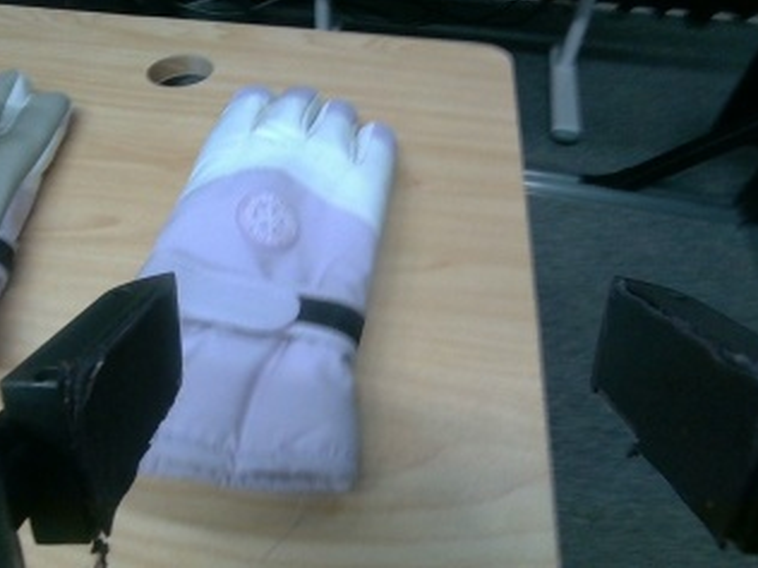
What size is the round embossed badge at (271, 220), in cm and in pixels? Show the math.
Actual size ≈ 2.7 cm
Edges: (238, 220), (296, 220)
Size in the image = 296 - 238 = 58 px
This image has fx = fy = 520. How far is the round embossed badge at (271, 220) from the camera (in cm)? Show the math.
Distance from the camera = focal length × actual size / size in the image = 520 × 2.7 / 58 = 24.2 cm
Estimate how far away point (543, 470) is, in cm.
20.1
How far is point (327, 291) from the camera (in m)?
0.219
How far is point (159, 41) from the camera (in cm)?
42.9
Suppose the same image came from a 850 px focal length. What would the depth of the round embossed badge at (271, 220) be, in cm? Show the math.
Distance from the camera = focal length × actual size / size in the image = 850 × 2.7 / 58 = 39.6 cm
